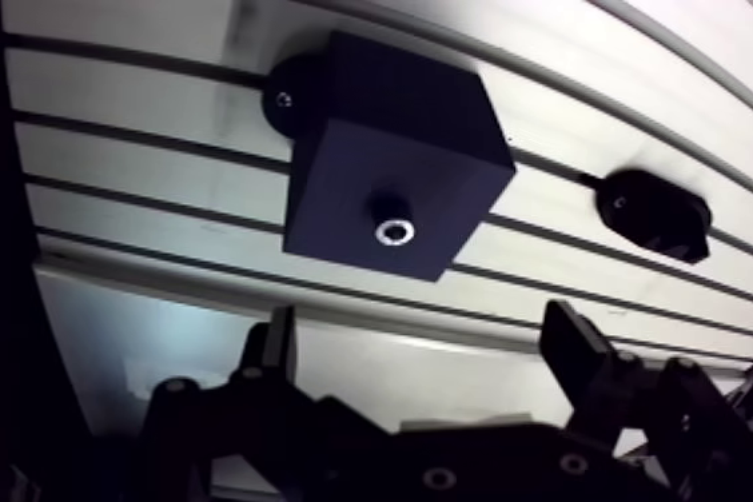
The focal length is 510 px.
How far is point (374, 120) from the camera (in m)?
0.17
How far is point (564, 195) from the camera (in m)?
0.28
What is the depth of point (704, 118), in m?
0.23
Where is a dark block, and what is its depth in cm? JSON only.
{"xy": [401, 142], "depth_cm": 17.6}
